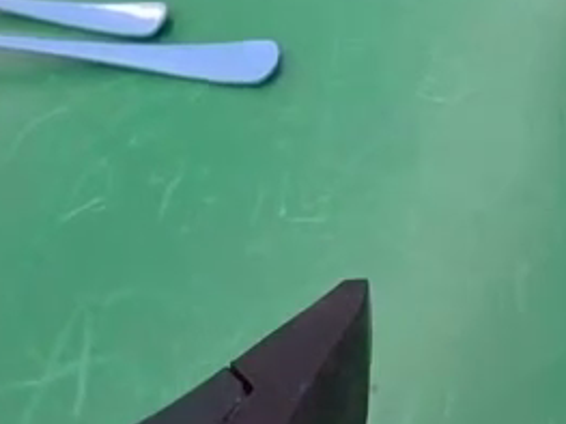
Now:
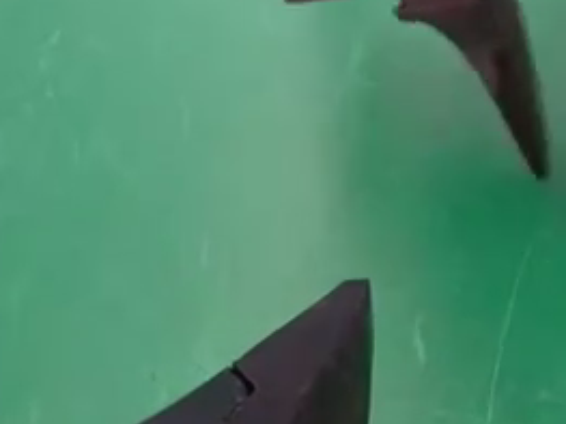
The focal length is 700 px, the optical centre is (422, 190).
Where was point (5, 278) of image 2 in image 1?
[507, 257]
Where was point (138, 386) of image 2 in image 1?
out of view
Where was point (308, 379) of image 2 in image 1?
on the gripper
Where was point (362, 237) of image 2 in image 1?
out of view
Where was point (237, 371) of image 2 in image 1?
on the gripper
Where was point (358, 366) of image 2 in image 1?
on the gripper
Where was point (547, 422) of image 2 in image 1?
out of view
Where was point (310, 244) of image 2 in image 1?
out of view
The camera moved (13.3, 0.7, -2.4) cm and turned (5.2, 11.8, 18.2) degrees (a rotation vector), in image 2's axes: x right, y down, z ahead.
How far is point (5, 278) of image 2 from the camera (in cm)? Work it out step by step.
Same point in image 1: (507, 257)
Lens distortion: small
Corrected for the turn = (507, 257) rotated by (-5.2, -11.8, -18.2) degrees = (392, 313)
Parallax in x = 392 − 5 = 387 px
Pixels from centre = 392 − 422 = -30 px
Depth = (focal length × move right − pixels from centre × move ahead) ÷ parallax = (700 × 13.3 − (-30) × (-2.4)) ÷ 387 = (9310 − 72) ÷ 387 = 9238 ÷ 387 = 23.9 cm
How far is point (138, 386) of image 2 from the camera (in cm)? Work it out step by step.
Same point in image 1: out of view, so can't triangulate
Depth by eye ≈ 21.1 cm
